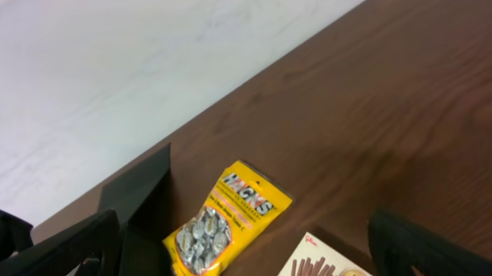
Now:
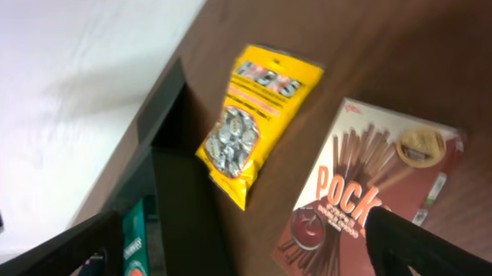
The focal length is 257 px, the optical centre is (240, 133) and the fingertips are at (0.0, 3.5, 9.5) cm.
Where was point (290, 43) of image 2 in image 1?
[271, 169]
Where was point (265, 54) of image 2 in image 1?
[249, 172]
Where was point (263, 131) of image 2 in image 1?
[235, 238]
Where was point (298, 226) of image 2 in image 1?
out of view
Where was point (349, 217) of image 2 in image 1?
out of view
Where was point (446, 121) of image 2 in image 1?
[370, 270]
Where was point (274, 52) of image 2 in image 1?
[256, 173]
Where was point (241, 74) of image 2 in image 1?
[226, 182]
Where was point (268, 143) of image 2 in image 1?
[236, 249]
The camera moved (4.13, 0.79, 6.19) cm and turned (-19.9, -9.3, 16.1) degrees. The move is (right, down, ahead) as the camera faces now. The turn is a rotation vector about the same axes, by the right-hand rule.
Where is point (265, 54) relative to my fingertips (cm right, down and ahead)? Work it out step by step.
Same point in image 1: (249, 172)
Lens distortion: small
With the camera's turn undone = (249, 172) rotated by (19.9, 9.3, -16.1) degrees = (290, 72)
Shift in x = 290 − 265 = 25 px
Pixels from centre = 290 − 240 = 50 px
Depth = (focal length × move right − pixels from centre × move ahead) / shift = (257 × 4.13 − 50 × 6.19) / 25 = (1061.41 − 309.5) / 25 = 751.91 / 25 = 30.1 cm
Right of the camera = (x − centre x) × depth / focal length = (265 − 240) × 30.1 / 257 = 2.9 cm
Down from the camera = (y − centre y) × depth / focal length = (54 − 133) × 30.1 / 257 = -9.3 cm
From the fingertips = (right, down, depth) − fingertips = (2.9, -9.3, 30.1) − (0.0, 3.5, 9.5) = (2.9, -12.8, 20.6) cm
Would the fingertips close on that exact spot? no
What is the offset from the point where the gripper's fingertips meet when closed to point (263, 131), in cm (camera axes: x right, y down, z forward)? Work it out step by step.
Same point in image 1: (235, 238)
Lens distortion: small
With the camera's turn undone = (235, 238) rotated by (19.9, 9.3, -16.1) degrees = (291, 137)
Shift in x = 291 − 263 = 28 px
Pixels from centre = 291 − 240 = 51 px
Depth = (focal length × move right − pixels from centre × move ahead) / shift = (257 × 4.13 − 51 × 6.19) / 28 = (1061.41 − 315.69) / 28 = 745.72 / 28 = 26.6 cm
Right of the camera = (x − centre x) × depth / focal length = (263 − 240) × 26.6 / 257 = 2.4 cm
Down from the camera = (y − centre y) × depth / focal length = (131 − 133) × 26.6 / 257 = -0.2 cm
From the fingertips = (right, down, depth) − fingertips = (2.4, -0.2, 26.6) − (0.0, 3.5, 9.5) = (2.4, -3.7, 17.1) cm
Would the fingertips close on that exact spot? no
